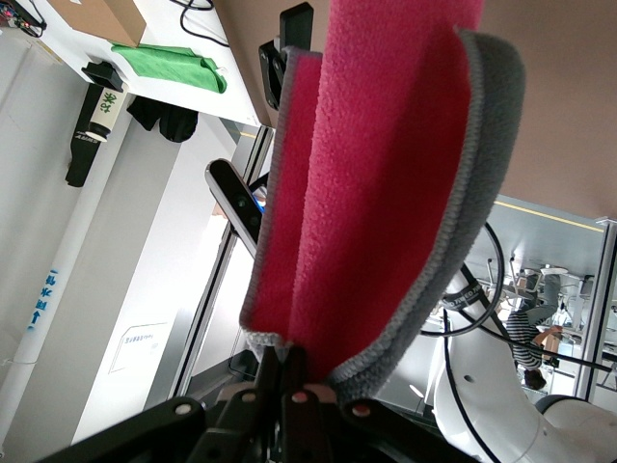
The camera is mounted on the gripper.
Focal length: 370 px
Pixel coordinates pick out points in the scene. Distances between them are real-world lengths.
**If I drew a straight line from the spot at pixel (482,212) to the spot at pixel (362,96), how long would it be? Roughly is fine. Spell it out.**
Six centimetres.

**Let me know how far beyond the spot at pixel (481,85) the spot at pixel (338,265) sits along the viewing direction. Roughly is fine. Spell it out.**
Two centimetres.

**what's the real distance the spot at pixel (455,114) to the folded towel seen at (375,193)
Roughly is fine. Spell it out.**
Four centimetres.

